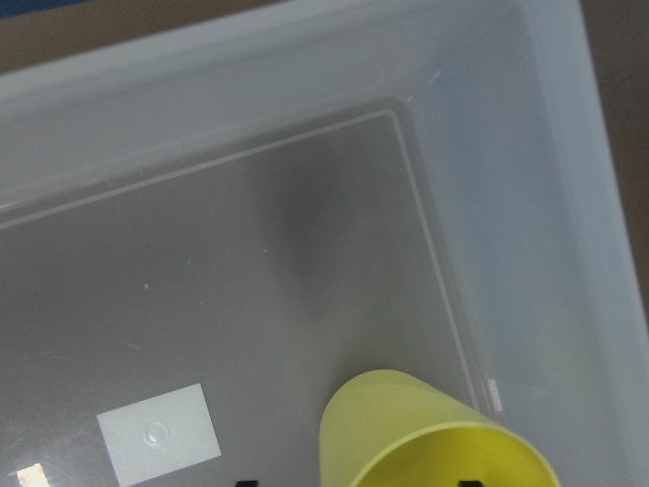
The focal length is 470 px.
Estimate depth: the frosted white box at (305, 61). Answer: Somewhere near 14.5 cm.
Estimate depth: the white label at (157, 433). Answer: Somewhere near 20.7 cm.
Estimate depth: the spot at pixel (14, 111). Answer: Somewhere near 10.6 cm.
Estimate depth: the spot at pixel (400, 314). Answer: Somewhere near 22.3 cm.
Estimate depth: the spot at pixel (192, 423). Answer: Somewhere near 20.9 cm.
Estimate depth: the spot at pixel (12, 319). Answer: Somewhere near 19.4 cm.
